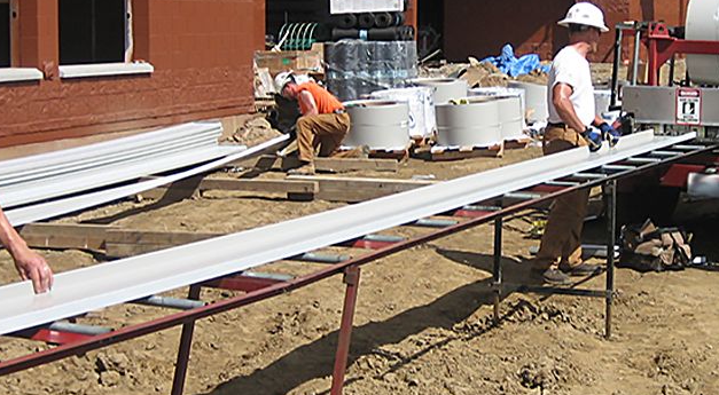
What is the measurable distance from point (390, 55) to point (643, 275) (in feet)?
31.1

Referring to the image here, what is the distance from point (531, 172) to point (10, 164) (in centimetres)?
538

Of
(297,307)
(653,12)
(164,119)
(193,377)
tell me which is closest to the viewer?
(193,377)

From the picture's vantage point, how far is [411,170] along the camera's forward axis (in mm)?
13422

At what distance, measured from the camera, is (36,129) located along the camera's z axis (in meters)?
11.9

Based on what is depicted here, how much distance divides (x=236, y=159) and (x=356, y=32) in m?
7.80

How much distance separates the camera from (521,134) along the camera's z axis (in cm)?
1529

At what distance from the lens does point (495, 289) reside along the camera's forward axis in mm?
7275

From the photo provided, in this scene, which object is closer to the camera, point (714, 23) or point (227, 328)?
point (227, 328)

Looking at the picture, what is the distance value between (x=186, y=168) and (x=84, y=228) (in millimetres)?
2956

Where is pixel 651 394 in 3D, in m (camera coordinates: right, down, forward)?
(1.60, 1.08, 5.93)

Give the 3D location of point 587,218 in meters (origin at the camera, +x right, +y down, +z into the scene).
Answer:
(2.17, 0.20, 10.28)

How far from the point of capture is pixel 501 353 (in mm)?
6690

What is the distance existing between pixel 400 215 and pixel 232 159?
5772 millimetres

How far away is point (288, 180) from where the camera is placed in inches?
445

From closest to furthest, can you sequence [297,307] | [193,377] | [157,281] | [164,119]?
[157,281] < [193,377] < [297,307] < [164,119]

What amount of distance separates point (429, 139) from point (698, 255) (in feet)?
22.4

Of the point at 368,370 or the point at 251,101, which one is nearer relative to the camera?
the point at 368,370

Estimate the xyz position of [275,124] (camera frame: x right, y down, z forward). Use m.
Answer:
(-1.12, -0.99, 14.58)

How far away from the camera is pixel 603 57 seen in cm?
2722

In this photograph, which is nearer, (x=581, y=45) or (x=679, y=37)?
(x=581, y=45)

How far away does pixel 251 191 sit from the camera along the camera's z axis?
451 inches

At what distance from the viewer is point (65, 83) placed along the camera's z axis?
40.3 ft
